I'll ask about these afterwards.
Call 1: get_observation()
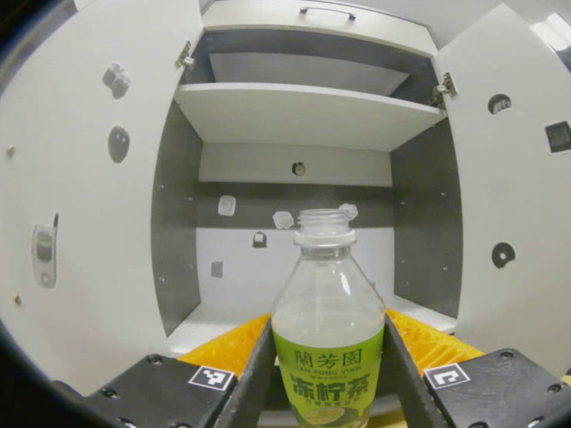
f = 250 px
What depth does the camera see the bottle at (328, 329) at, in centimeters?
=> roughly 9.3cm
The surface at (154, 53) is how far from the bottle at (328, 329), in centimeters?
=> roughly 32.8cm
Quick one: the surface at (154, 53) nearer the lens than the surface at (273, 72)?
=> yes
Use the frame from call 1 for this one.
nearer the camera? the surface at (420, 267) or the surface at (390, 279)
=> the surface at (420, 267)
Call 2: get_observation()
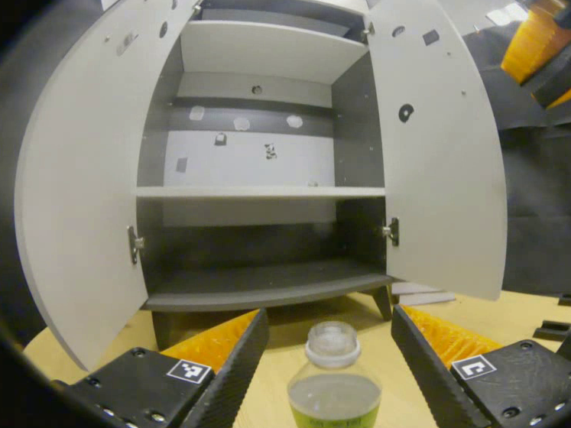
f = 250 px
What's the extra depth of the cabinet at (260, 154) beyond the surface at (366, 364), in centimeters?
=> roughly 30.4cm
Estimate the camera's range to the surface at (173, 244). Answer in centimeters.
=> roughly 57.0cm
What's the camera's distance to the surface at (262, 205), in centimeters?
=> roughly 63.6cm
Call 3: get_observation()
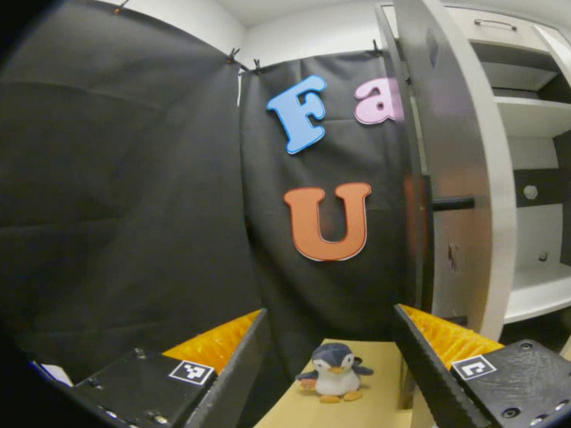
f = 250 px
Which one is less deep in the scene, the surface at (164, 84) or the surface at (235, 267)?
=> the surface at (164, 84)
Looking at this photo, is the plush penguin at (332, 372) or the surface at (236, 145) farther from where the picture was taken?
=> the surface at (236, 145)
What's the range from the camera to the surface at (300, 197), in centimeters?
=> roughly 92.2cm
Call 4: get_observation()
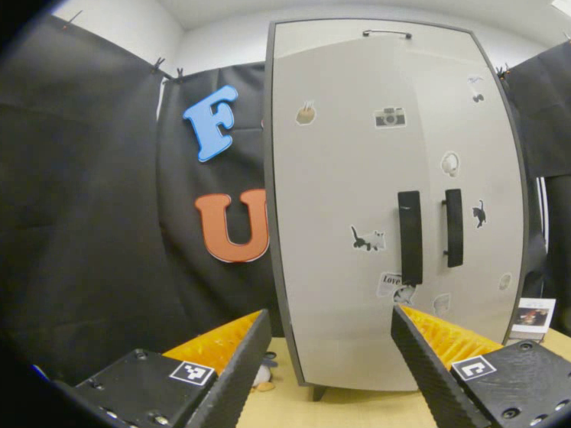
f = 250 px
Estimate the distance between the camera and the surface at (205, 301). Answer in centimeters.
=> roughly 98.6cm
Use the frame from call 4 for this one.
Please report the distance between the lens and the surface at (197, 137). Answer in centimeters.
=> roughly 95.9cm
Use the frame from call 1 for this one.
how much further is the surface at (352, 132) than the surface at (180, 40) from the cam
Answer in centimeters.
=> roughly 24.1cm
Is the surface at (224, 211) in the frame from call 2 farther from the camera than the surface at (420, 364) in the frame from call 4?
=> yes
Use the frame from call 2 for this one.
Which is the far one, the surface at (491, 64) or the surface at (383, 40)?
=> the surface at (491, 64)
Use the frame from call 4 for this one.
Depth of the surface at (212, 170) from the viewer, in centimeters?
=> roughly 96.5cm
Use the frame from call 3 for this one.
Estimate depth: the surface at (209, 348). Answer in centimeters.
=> roughly 10.0cm
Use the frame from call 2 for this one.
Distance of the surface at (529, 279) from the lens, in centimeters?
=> roughly 64.0cm
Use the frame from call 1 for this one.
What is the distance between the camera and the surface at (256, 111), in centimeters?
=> roughly 39.4cm
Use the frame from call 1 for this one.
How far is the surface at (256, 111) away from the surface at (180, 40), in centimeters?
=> roughly 20.2cm
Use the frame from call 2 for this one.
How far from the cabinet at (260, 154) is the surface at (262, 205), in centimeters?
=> roughly 16.1cm
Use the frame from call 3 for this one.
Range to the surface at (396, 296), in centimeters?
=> roughly 80.8cm
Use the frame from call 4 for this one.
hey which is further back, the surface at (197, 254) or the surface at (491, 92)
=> the surface at (197, 254)
